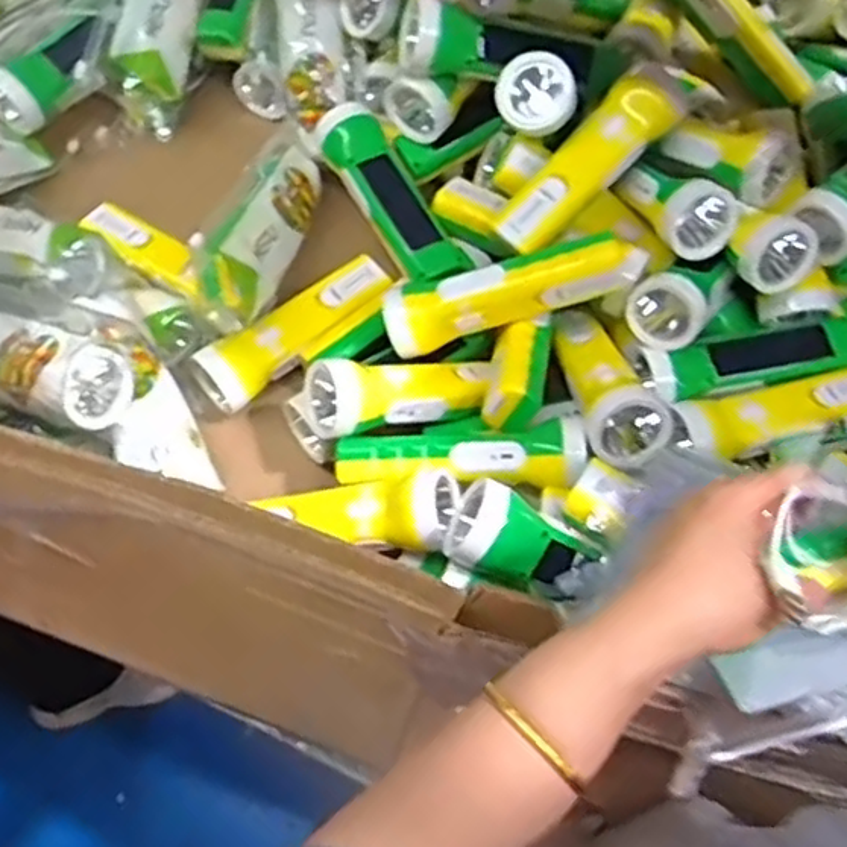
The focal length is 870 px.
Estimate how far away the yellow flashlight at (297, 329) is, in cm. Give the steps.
Edge pixels: (203, 391), (384, 271)
Physical span ≈ 17.1 cm
Span in pixels = √((384 − 203)² + (391 − 271)²) = 217 px
Depth = focal length × physical span / span in pixels = 870 × 17.1 / 217 = 68.6 cm
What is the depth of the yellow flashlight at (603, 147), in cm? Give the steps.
Edge pixels: (505, 244), (673, 77)
Physical span ≈ 17.6 cm
Span in pixels = √((673 − 505)² + (244 − 77)²) = 237 px
Depth = focal length × physical span / span in pixels = 870 × 17.6 / 237 = 64.6 cm
